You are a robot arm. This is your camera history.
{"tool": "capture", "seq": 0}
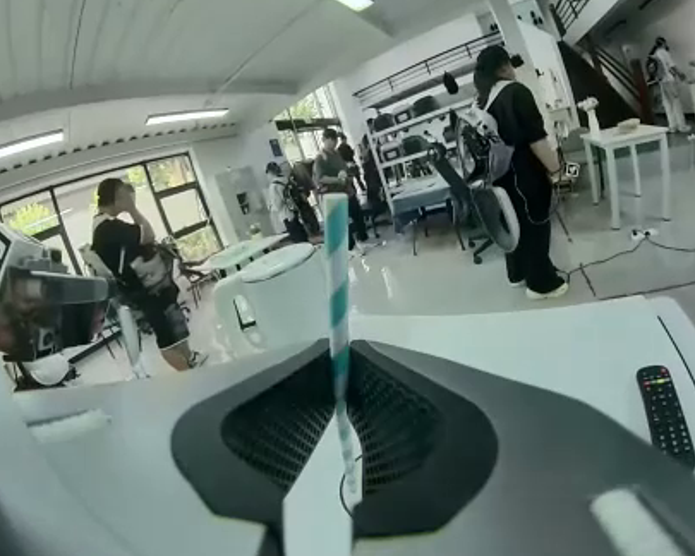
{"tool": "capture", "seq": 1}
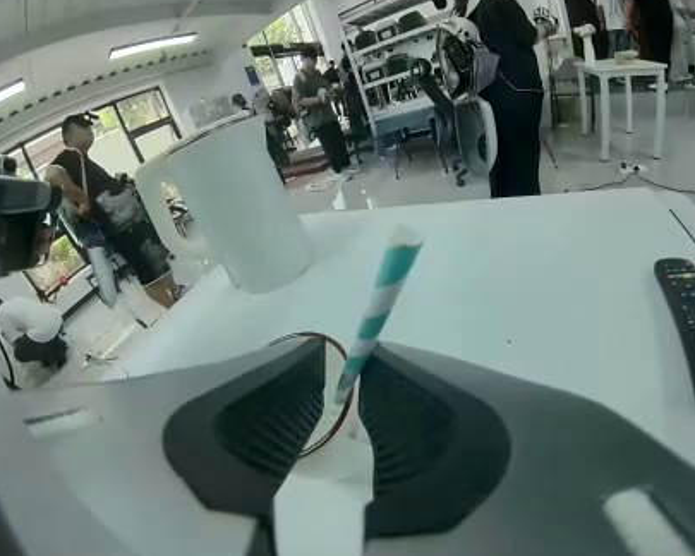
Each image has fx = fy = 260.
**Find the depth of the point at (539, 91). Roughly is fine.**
0.9 m

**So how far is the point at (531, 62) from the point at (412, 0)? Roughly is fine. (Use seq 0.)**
1.6 m

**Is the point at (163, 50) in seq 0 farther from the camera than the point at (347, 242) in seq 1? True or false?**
true

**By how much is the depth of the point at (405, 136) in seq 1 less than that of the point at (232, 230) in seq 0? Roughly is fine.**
2.4 m

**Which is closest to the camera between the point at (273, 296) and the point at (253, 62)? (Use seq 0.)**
the point at (273, 296)

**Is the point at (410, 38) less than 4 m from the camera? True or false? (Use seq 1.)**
true

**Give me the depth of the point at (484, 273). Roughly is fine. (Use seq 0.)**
1.9 m

